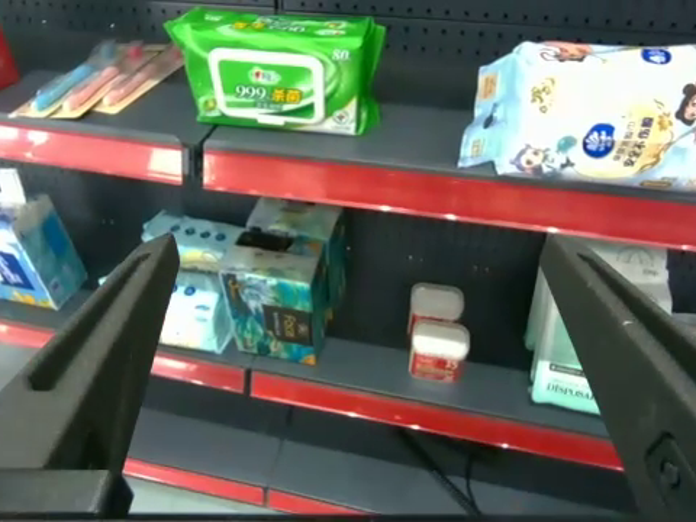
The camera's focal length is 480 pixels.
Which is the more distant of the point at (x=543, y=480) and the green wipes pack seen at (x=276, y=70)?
The point at (x=543, y=480)

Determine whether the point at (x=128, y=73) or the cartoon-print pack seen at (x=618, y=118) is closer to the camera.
The cartoon-print pack seen at (x=618, y=118)

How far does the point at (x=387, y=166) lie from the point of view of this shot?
45.2 cm

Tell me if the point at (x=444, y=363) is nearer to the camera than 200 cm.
Yes

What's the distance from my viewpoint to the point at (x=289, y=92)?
46.3 cm

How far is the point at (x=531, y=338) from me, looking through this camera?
74.8 cm

